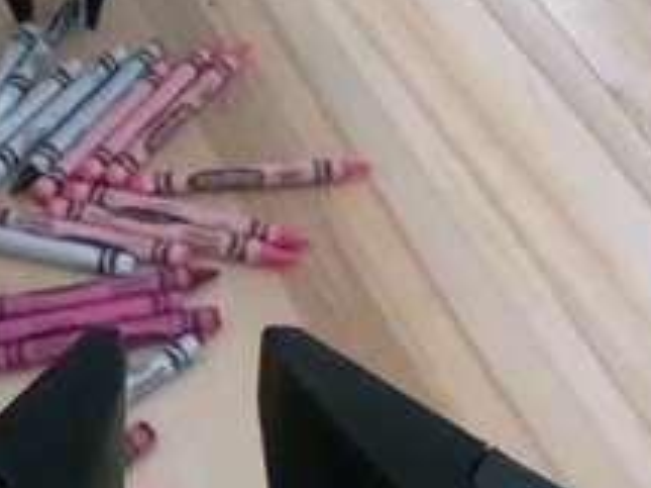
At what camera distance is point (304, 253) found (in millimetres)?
366

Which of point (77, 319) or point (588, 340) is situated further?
point (588, 340)

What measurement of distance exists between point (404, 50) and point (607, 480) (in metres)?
0.19

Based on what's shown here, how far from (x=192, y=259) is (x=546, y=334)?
126 millimetres

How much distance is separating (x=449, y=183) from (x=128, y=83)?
13.1 cm

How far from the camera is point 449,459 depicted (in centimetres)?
7.8

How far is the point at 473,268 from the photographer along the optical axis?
0.38 meters

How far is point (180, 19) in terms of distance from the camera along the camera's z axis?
0.41 meters

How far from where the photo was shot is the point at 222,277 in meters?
0.35

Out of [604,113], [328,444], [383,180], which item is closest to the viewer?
[328,444]

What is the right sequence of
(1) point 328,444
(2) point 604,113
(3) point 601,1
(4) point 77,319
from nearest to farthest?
(1) point 328,444
(4) point 77,319
(2) point 604,113
(3) point 601,1

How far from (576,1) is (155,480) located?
0.938ft

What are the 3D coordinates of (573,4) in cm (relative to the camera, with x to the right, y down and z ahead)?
(10.6, -10.6, 45.9)

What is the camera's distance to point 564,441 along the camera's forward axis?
0.35 meters

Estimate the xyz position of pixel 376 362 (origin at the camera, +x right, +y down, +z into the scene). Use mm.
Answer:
(16, 40, 349)

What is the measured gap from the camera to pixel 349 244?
0.37 meters

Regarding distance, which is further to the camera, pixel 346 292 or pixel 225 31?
pixel 225 31

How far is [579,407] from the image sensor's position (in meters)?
0.35

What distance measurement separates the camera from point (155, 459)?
0.32 m

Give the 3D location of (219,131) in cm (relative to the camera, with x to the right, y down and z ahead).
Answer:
(-4.2, -4.4, 38.8)

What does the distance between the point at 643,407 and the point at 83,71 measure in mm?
237
